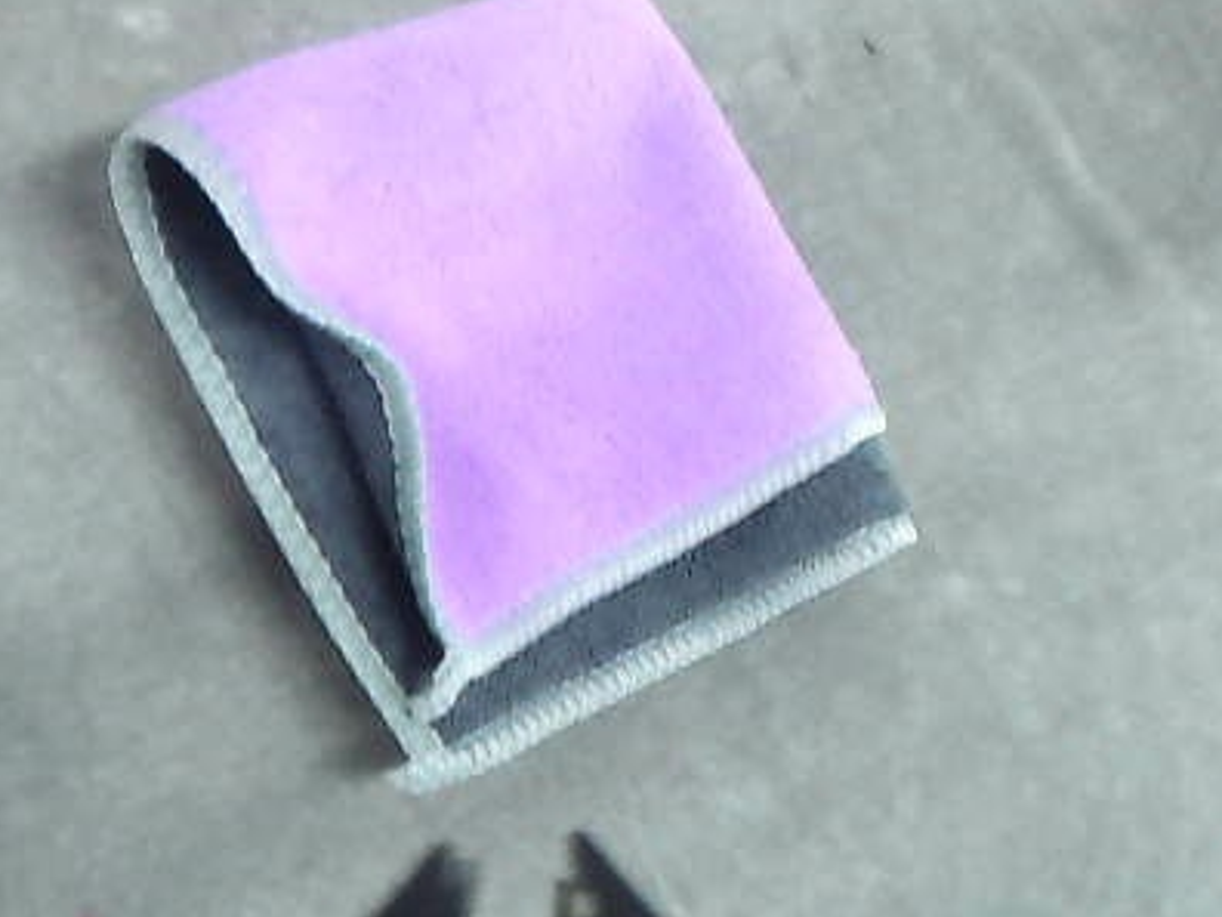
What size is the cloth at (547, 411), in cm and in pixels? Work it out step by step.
Real size ≈ 13.5 cm
Opposite edges: (352, 39), (679, 662)
Size in pixels = √((679 − 352)² + (662 − 39)²) = 704 px
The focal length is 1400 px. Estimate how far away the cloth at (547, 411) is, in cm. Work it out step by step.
Distance = focal length × real size ÷ size in pixels = 1400 × 13.5 ÷ 704 = 26.8 cm
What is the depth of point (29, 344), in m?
0.25
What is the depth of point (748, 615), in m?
0.28
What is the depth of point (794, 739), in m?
0.28
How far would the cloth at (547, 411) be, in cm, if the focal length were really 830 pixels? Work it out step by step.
Distance = focal length × real size ÷ size in pixels = 830 × 13.5 ÷ 704 = 15.9 cm
